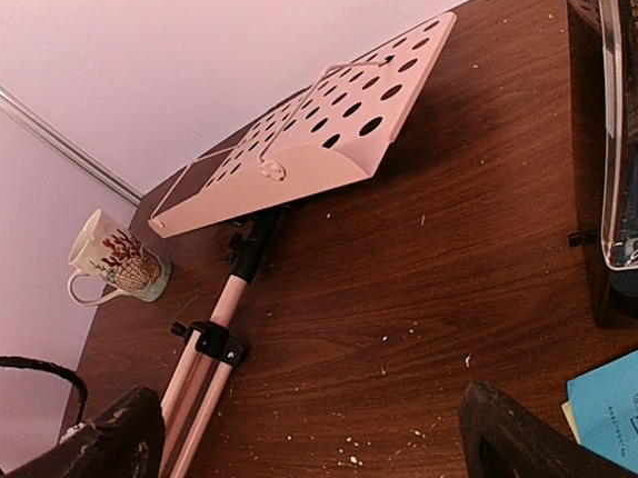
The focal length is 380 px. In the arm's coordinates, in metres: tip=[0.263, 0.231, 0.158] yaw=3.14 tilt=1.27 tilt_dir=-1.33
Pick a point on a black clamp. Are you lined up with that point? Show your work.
Black clamp: pixel (217, 344)
Where the gripper would land if lowered straight down: (473, 441)
Offset right in the picture ≈ -0.188 m
Offset up in the picture ≈ 0.110 m
Picture right, in the arm's axes = (cos(yaw), sin(yaw)) = (cos(3.14), sin(3.14)) = (-1.000, 0.002)
Picture up, in the arm's axes = (-sin(yaw), cos(yaw)) = (-0.002, -1.000)
Move = offset right * picture right + offset up * picture up = -0.188 * (-1.000, 0.002) + 0.110 * (-0.002, -1.000) = (0.188, -0.110) m
Target = tip + move = (0.263, 0.231) + (0.188, -0.110) = (0.451, 0.121) m
Length of the move = sqrt(0.188^2 + (-0.110)^2) = 0.218 m
Lined up (within 0.02 m)? 0.218 >= 0.02, so no
